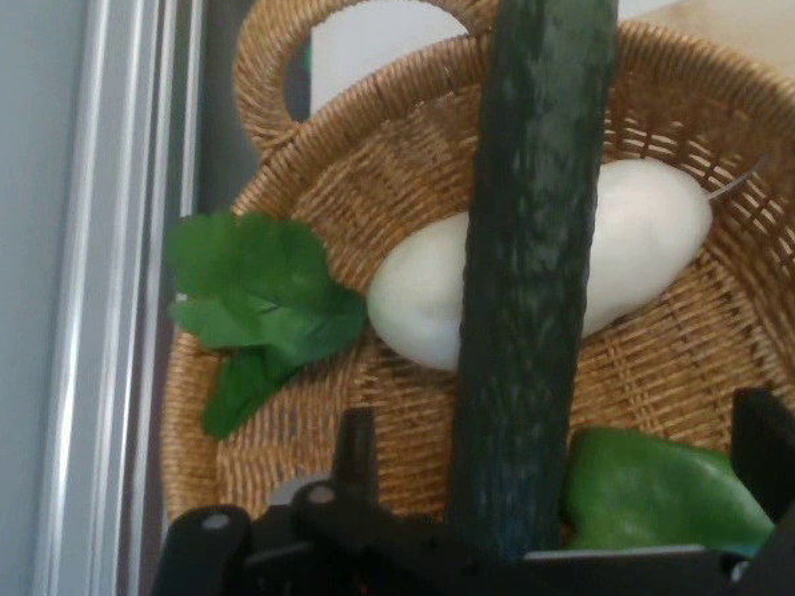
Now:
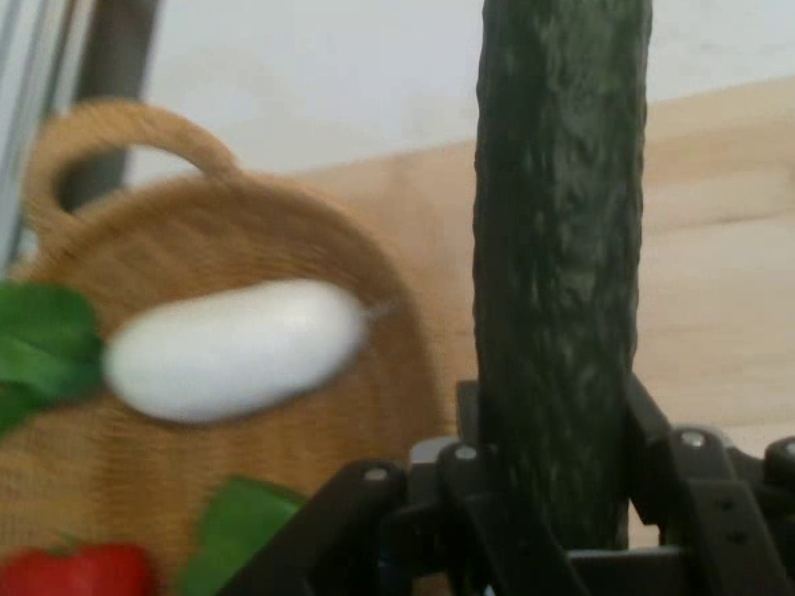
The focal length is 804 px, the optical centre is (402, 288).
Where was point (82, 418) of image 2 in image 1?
[326, 389]
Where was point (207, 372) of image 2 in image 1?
hidden
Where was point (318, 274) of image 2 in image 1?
[620, 158]
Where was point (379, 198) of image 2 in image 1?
hidden
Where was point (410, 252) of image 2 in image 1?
hidden
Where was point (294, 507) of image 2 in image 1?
[696, 454]
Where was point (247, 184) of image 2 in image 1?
hidden
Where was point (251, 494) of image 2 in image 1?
[619, 445]
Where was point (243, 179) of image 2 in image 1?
hidden
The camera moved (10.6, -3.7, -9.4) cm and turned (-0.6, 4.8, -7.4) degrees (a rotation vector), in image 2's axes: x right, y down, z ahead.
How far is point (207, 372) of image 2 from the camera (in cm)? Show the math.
Match in image 1: hidden, so can't triangulate
Depth: about 37.6 cm
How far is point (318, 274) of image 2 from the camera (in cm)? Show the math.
Match in image 1: (620, 158)
Lens distortion: small
Corrected for the turn = (620, 158) rotated by (0.6, -4.8, 7.4) degrees = (565, 176)
Disparity in x = 565 - 318 = 247 px
Pixels from centre = 565 - 402 = 163 px
Depth = (focal length * move right - pixels from centre * move ahead) / disparity = (804 * 10.6 - 163 * (-9.4)) / 247 = (8522.4 - (-1532.2)) / 247 = 10054.6 / 247 = 40.7 cm
